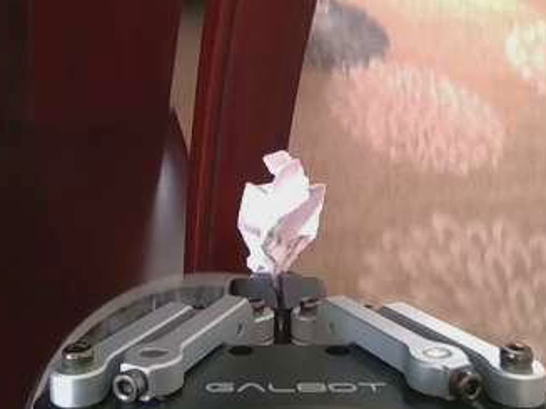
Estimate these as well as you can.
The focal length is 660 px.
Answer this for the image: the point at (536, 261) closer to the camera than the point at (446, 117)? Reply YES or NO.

YES

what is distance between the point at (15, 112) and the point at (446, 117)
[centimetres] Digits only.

71.5

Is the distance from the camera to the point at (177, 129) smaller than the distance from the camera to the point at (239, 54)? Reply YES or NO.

NO

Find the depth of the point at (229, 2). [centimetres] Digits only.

40.5

